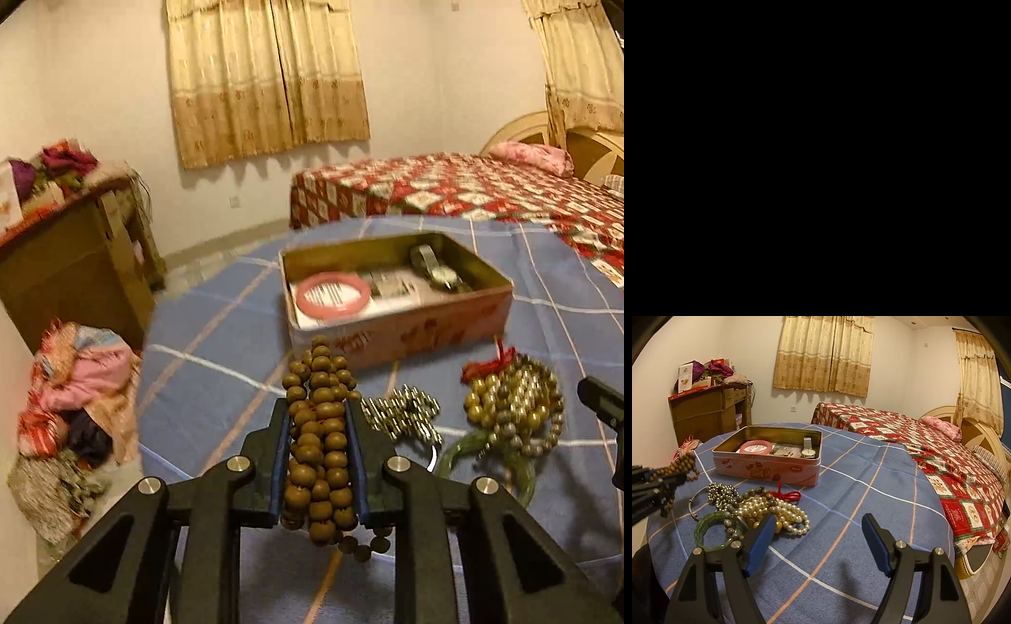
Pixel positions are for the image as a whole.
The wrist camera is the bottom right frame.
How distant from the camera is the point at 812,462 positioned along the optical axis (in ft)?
0.704

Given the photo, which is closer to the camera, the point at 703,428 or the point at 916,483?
the point at 916,483

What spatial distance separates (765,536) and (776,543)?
0.070 m

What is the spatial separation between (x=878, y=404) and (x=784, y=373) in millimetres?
1731

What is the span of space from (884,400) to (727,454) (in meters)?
2.861

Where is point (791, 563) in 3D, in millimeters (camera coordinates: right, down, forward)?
(-27, 88, 129)

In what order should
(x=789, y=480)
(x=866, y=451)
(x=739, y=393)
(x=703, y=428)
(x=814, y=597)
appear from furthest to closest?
(x=739, y=393), (x=703, y=428), (x=866, y=451), (x=789, y=480), (x=814, y=597)

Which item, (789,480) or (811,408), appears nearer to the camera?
(789,480)

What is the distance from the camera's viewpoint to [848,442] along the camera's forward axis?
40.5 cm

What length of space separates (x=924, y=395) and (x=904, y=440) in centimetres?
243.4

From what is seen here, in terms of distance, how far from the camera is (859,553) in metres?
0.143

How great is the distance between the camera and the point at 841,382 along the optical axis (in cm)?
188.2

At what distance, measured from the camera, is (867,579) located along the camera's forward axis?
11.5 cm

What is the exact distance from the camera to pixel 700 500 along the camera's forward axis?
17.5cm

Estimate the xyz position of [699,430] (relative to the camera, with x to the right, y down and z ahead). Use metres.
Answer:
(-1.033, -0.413, 0.909)

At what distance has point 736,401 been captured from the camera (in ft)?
4.055

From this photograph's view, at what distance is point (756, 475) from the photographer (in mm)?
231
